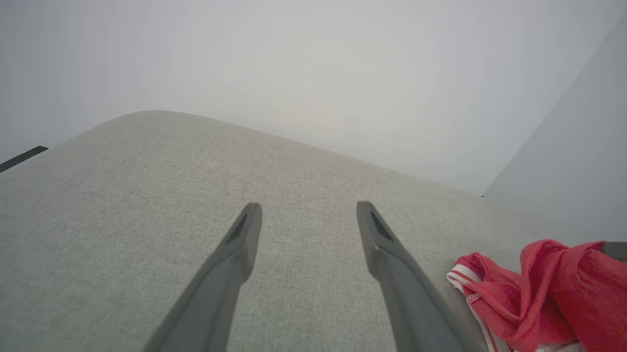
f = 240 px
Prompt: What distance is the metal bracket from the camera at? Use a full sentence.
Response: I'd need a view that shows the metal bracket, and this one doesn't.

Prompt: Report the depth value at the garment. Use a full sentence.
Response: The garment has a depth from the camera of 6.7 inches.

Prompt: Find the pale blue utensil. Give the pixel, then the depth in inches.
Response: I can't spot any pale blue utensil.

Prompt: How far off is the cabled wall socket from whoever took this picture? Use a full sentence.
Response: I don't see any cabled wall socket in this image.

